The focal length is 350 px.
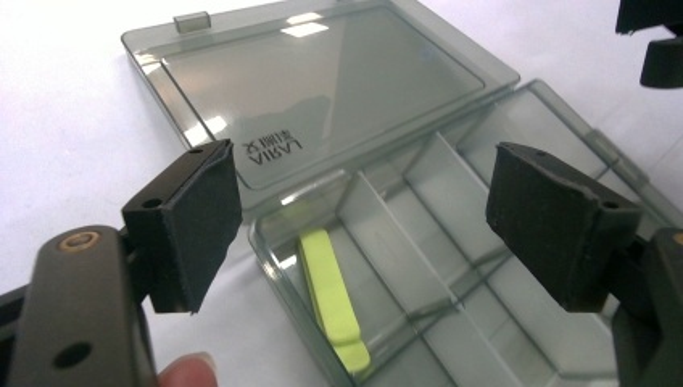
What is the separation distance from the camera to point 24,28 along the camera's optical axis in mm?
185

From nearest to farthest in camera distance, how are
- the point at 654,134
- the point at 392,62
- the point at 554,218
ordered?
the point at 554,218 < the point at 392,62 < the point at 654,134

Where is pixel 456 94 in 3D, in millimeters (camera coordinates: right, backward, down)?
(81, -247, -70)

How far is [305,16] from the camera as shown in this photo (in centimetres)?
24.8

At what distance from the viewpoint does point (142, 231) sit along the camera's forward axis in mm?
66

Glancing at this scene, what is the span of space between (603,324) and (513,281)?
0.04 m

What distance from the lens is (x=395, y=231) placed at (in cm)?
14.0

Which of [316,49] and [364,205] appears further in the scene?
[316,49]

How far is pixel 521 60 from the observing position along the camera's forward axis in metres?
0.29

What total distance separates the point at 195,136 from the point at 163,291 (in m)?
0.13

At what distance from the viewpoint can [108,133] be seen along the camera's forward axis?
0.17 meters

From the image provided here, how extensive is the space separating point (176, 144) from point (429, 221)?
0.14 metres

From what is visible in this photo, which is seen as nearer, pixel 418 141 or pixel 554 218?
pixel 554 218

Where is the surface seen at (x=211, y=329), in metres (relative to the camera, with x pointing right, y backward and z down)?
(-0.053, -0.141, 0.055)

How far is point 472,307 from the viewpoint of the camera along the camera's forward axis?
174mm

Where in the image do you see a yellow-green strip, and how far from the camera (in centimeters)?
[332,295], 13.9 centimeters

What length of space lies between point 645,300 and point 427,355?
0.11 meters

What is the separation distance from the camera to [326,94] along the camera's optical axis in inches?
8.59
